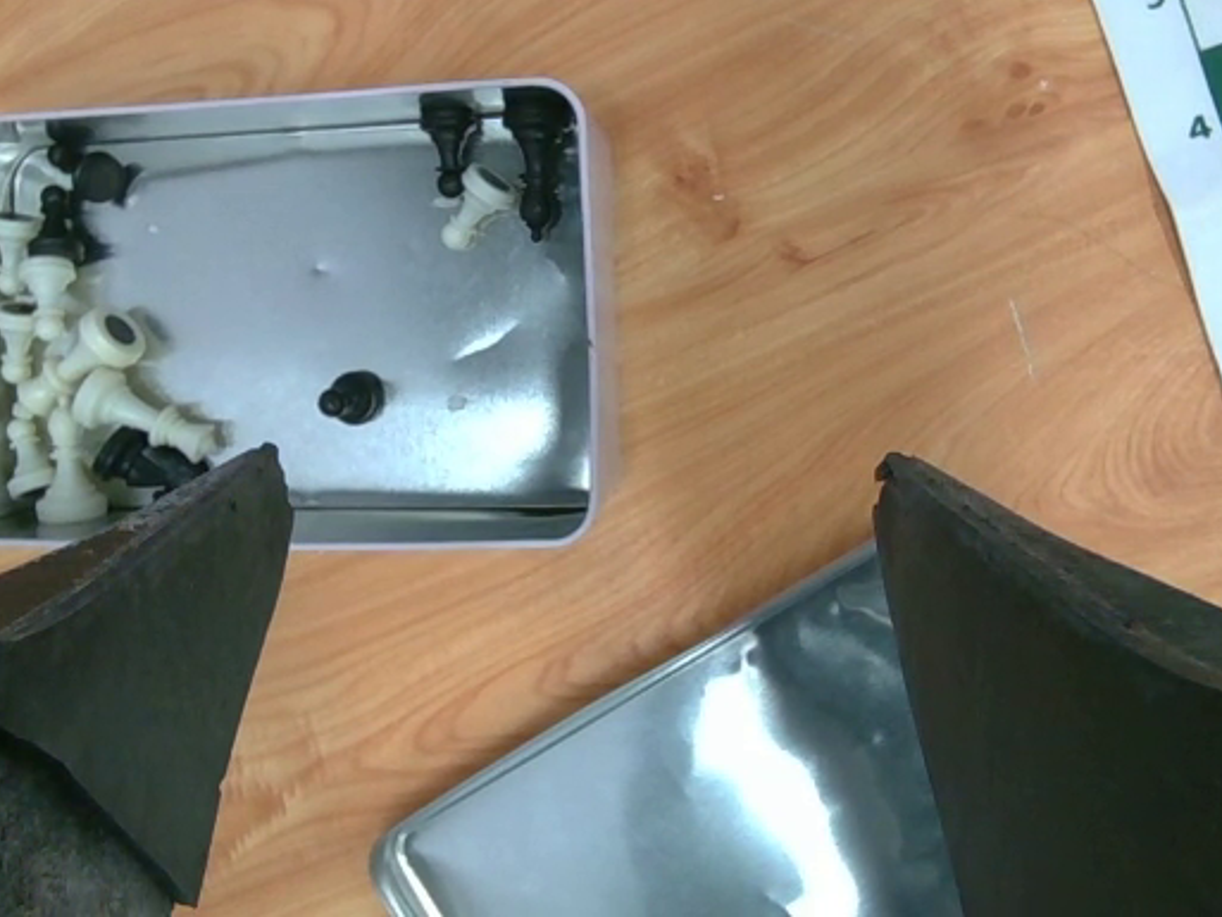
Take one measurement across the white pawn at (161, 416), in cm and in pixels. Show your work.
True size ≈ 3.9 cm
Opposite edges: (80, 392), (214, 433)
Size in pixels = √((214 - 80)² + (433 - 392)²) = 140 px
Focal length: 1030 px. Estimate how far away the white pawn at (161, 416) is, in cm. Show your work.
Depth = focal length × true size / size in pixels = 1030 × 3.9 / 140 = 28.7 cm
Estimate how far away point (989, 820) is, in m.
0.11
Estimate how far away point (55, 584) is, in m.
0.09
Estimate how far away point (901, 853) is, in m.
0.29
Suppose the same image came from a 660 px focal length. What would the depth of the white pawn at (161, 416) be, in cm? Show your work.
Depth = focal length × true size / size in pixels = 660 × 3.9 / 140 = 18.4 cm
